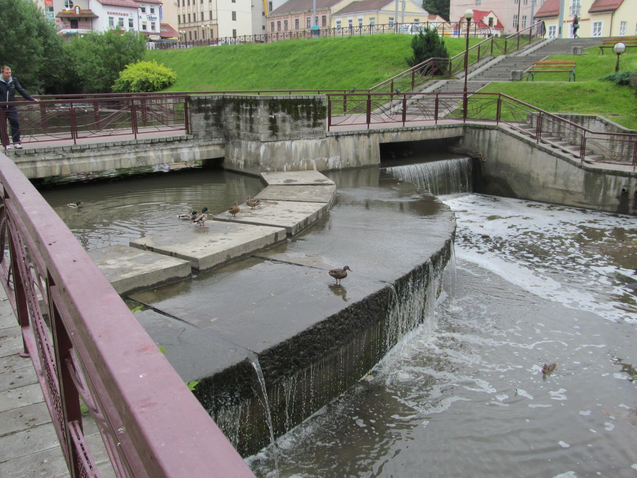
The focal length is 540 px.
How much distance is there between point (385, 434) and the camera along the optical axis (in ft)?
15.8

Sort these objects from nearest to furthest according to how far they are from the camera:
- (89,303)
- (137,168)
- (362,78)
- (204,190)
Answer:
(89,303) < (204,190) < (137,168) < (362,78)

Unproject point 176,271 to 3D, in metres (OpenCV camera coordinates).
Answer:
(-1.45, 0.33, 5.49)

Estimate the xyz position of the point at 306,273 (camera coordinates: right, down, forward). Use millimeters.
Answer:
(-132, 377, 5802)

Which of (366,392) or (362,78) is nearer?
(366,392)

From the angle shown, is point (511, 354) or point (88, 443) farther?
point (511, 354)

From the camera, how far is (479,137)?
1580 centimetres

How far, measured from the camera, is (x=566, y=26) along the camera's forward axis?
4344cm

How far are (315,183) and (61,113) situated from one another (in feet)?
19.3

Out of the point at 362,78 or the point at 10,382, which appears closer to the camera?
the point at 10,382

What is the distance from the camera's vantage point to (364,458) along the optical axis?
177 inches

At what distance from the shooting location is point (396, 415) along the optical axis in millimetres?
5078

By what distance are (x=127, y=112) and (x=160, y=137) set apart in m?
2.58

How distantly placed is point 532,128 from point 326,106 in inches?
288

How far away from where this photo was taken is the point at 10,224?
2622mm

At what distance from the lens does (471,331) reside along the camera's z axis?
6.88 m

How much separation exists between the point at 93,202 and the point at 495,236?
7966mm

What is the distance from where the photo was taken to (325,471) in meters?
4.32

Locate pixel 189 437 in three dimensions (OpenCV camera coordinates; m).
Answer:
(-0.21, 0.32, 0.87)

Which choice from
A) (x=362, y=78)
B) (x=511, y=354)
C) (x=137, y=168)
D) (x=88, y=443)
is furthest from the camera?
(x=362, y=78)

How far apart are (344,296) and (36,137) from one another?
34.0 ft

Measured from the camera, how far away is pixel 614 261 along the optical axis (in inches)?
379

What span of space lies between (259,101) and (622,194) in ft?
29.2
